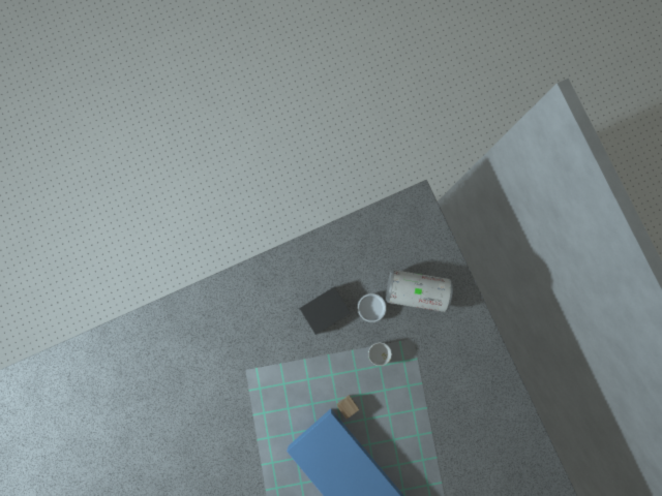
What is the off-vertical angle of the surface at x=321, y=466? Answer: 90°
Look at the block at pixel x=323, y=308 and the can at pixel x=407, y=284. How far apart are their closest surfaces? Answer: 7.5cm
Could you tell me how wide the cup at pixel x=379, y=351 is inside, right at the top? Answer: 4.3cm
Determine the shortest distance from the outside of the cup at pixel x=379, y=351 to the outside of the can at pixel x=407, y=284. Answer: 8.1cm
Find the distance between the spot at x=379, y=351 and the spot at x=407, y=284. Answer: 15.4cm
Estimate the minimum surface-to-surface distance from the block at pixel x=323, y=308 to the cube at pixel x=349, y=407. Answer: 13.8cm
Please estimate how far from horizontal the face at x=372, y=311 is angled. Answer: 1°
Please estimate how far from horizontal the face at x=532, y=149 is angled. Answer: 90°
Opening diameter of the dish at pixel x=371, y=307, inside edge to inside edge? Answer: 5.2cm
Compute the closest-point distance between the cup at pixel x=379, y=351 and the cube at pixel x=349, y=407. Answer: 7.9cm
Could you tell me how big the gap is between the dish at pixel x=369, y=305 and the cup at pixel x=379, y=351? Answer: 4.2cm
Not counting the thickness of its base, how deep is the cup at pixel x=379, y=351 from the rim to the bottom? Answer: 2.6cm
